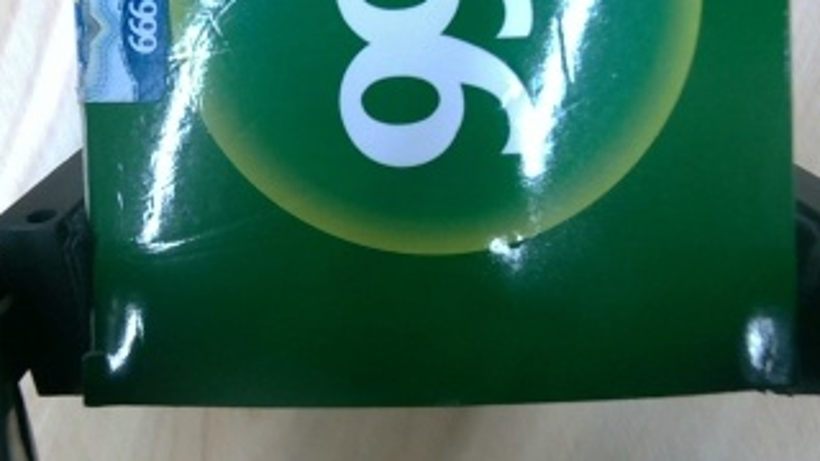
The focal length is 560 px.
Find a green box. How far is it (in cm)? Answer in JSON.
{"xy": [436, 65], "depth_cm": 6.7}
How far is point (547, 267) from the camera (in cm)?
6.8
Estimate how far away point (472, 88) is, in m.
0.07
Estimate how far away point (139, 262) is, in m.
0.07
